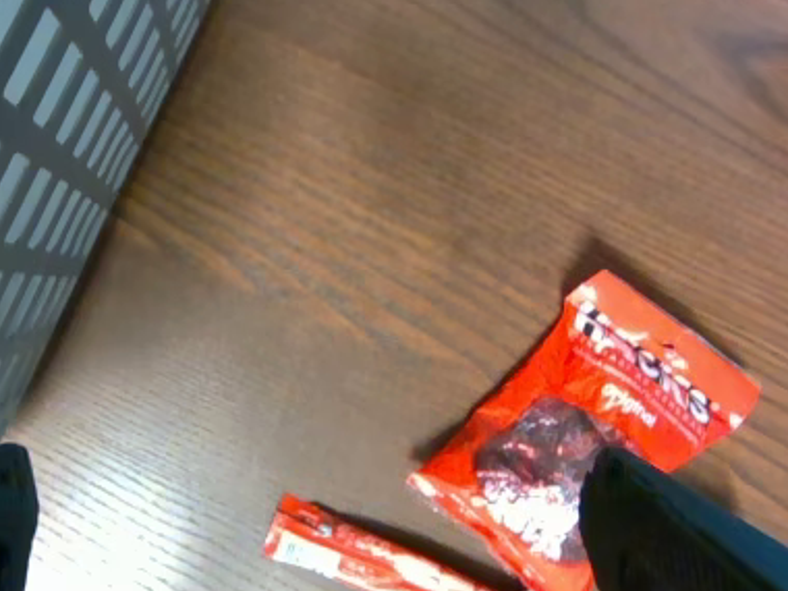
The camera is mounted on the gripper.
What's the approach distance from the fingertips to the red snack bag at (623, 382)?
Approx. 0.210 m.
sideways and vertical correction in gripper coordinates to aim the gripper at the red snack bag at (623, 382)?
To line the gripper up with the red snack bag at (623, 382) in its own frame, it should move 0.166 m right and 0.145 m down.
